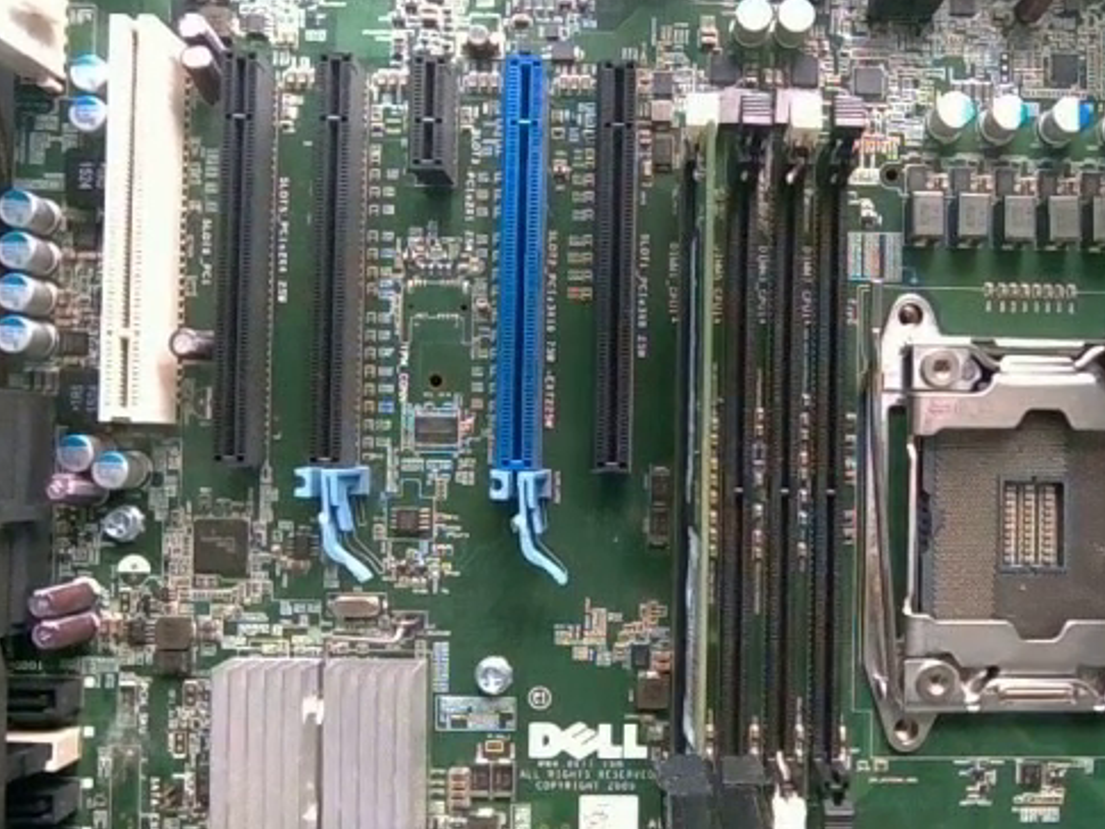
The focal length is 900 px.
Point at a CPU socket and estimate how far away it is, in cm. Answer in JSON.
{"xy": [1030, 506], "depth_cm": 20.4}
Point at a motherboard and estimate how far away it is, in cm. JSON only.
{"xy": [607, 335], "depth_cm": 19.9}
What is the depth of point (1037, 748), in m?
0.206
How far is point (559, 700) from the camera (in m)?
0.202
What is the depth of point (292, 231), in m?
0.202
